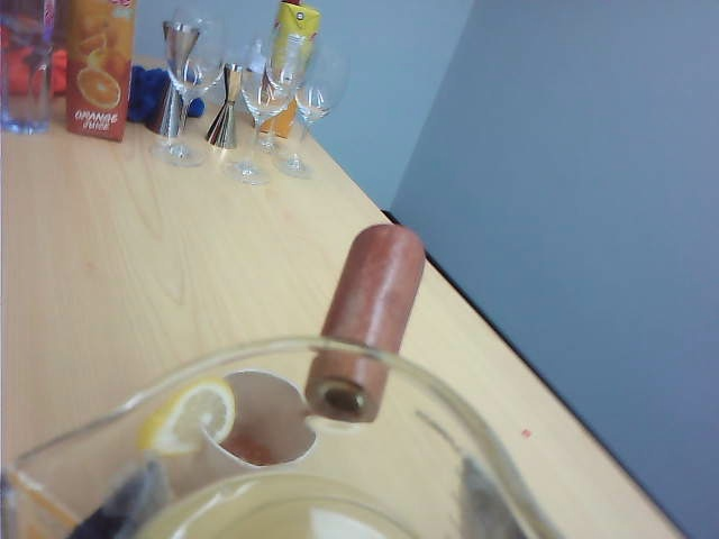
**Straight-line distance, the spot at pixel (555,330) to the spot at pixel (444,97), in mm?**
1131 mm

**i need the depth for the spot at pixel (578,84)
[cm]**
169 cm

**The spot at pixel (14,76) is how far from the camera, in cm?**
63 cm

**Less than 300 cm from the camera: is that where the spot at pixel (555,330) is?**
Yes

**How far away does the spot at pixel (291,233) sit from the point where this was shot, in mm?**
692 mm

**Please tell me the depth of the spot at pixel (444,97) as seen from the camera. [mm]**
2271 mm

